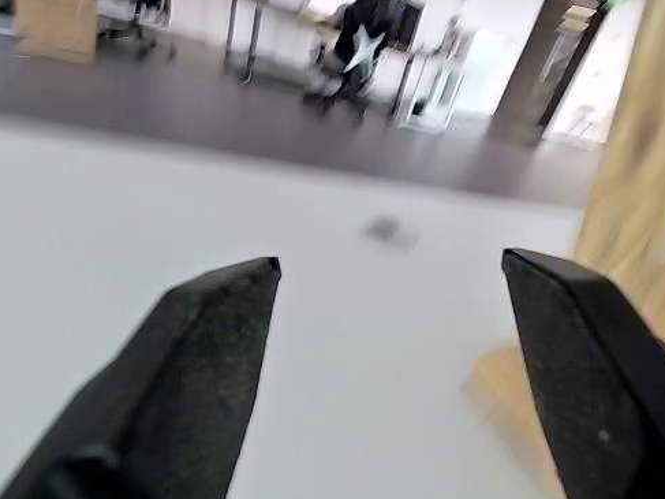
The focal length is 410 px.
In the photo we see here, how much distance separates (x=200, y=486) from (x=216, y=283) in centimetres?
3.2

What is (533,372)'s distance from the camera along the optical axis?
7.9 cm

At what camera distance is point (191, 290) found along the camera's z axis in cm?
7.3

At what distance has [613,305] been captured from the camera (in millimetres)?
63

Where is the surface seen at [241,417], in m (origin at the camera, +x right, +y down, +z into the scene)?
(-0.017, 0.032, 0.081)

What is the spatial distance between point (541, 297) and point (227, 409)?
60 millimetres

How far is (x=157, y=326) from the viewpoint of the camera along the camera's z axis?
6.6 centimetres

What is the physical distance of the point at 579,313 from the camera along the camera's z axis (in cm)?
6.2

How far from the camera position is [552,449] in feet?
0.24

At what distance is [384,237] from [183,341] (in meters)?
0.42

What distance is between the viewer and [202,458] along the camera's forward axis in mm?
67

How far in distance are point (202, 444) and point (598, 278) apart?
7.1 cm

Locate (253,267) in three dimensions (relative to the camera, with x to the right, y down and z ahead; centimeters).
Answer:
(-1.7, 0.4, 8.9)

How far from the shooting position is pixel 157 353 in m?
0.06

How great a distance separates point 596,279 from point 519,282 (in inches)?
0.70

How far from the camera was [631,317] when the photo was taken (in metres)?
0.06

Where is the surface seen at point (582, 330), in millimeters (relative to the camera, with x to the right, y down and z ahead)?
(38, 12, 61)
